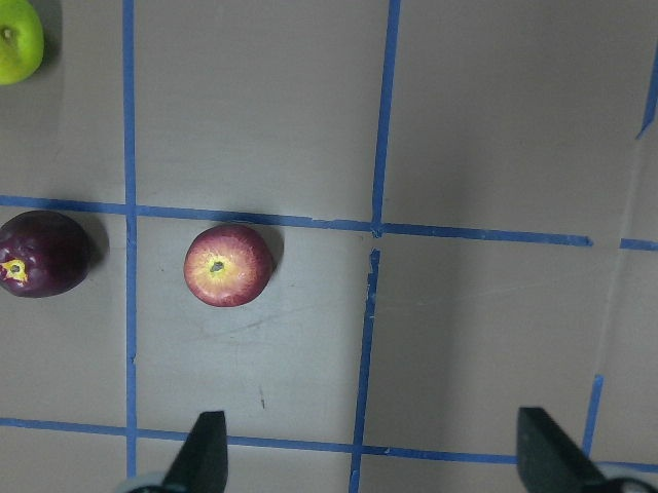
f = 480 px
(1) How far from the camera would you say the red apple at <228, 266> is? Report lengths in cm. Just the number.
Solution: 40.9
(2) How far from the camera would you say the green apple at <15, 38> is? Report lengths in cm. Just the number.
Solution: 39.3
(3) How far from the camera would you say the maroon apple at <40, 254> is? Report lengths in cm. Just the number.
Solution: 40.2
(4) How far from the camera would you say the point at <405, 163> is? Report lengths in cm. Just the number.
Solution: 45.0
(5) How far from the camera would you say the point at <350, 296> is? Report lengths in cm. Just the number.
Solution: 47.4
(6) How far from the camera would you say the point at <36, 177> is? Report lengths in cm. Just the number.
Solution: 46.0
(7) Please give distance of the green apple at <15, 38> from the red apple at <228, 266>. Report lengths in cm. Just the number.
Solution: 25.8
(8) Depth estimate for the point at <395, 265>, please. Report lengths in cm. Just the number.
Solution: 46.8
